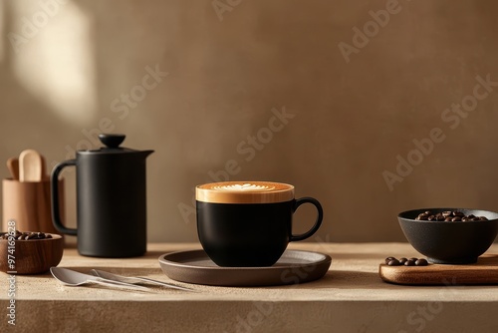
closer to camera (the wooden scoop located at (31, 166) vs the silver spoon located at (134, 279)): The silver spoon.
